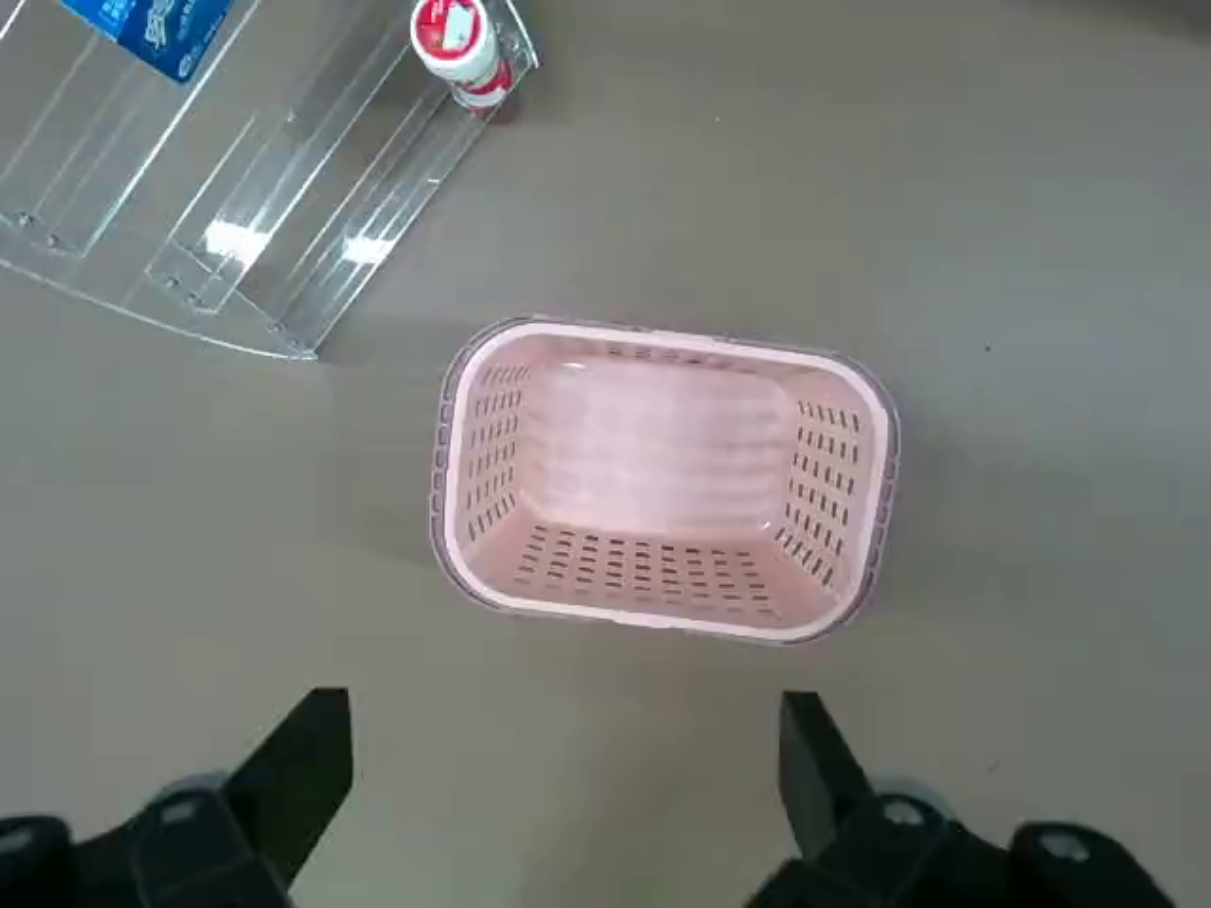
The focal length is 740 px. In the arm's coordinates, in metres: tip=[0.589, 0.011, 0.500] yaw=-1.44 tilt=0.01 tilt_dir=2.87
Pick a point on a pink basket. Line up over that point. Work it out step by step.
Pink basket: at (644, 568)
Going straight down, the gripper lands at: (610, 446)
Error right in the picture ≈ 0.027 m
Error up in the picture ≈ -0.090 m
Picture right, in the arm's axes = (cos(yaw), sin(yaw)) = (cos(-1.44), sin(-1.44)) = (0.130, -0.991)
Picture up, in the arm's axes = (-sin(yaw), cos(yaw)) = (0.991, 0.130)
Move = error right * picture right + error up * picture up = 0.027 * (0.130, -0.991) + (-0.090) * (0.991, 0.130) = (-0.086, -0.038) m
Target = tip + move = (0.589, 0.011) + (-0.086, -0.038) = (0.503, -0.027) m
Length of the move = sqrt((-0.086)^2 + (-0.038)^2) = 0.094 m
Already lined up (within 0.02 m)? 0.094 >= 0.02, so no
